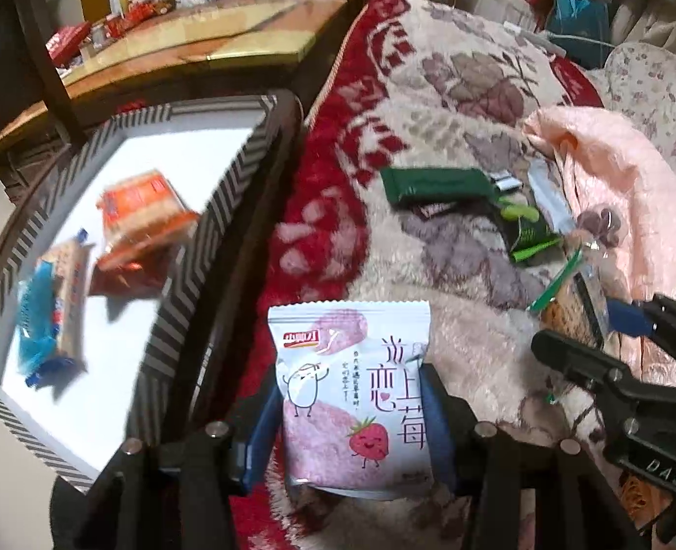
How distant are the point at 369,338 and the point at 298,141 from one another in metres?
0.254

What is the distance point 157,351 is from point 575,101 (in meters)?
0.645

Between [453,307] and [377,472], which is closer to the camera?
[377,472]

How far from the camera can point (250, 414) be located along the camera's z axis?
0.277ft

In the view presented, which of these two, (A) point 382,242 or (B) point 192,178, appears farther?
(B) point 192,178

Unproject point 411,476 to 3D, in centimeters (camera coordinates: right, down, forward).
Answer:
(2.5, 7.0, 8.6)

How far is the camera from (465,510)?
12.6 cm

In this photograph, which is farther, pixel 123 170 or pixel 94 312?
pixel 123 170

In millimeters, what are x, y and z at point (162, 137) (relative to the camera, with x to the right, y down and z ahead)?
(-199, -158, 274)

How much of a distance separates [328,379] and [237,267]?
121 mm

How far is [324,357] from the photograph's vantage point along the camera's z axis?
0.339 feet

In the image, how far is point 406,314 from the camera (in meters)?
0.117

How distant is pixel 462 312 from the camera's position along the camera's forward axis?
0.192 meters

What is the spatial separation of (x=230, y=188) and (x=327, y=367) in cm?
14.8

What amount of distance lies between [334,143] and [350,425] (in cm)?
27.2

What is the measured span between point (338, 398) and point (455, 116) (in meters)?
0.366

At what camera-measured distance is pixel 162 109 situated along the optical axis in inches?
9.91

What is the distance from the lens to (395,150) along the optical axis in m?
0.275

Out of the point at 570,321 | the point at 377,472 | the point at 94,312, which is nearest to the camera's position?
the point at 377,472

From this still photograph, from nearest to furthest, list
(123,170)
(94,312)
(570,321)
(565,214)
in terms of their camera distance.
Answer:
(570,321)
(94,312)
(565,214)
(123,170)

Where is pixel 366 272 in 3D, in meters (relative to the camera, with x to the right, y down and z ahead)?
(0.019, -0.002, 0.202)

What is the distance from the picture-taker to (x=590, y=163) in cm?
26.3

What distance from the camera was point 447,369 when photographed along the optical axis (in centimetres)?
17.3
